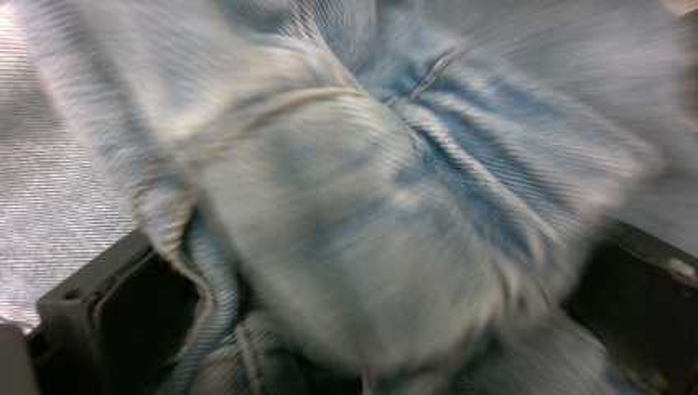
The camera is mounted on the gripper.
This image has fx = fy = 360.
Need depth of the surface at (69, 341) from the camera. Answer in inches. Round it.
2 inches
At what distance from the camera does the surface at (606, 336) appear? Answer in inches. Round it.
3 inches
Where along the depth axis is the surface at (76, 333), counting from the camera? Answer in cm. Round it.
6 centimeters
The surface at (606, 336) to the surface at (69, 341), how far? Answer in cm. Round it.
10 centimeters
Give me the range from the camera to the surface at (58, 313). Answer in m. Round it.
0.06 meters
